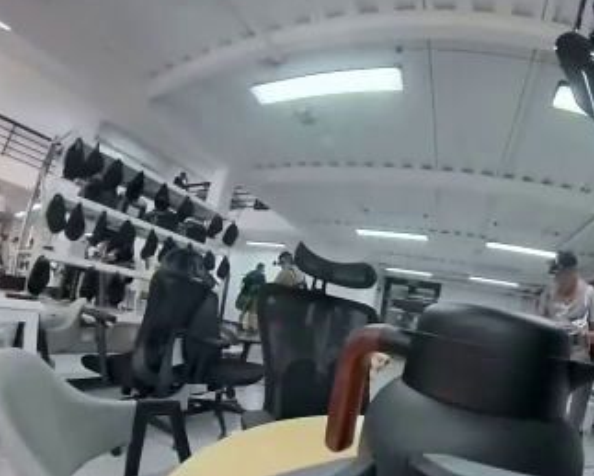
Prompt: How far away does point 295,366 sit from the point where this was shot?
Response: around 94.1 cm

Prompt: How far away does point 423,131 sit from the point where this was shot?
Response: around 269.1 cm

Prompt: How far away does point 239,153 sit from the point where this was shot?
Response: around 413.0 cm

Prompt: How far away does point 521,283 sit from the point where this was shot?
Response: around 394.9 cm

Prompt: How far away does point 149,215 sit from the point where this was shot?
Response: around 278.6 cm

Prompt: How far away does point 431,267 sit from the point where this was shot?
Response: around 485.1 cm

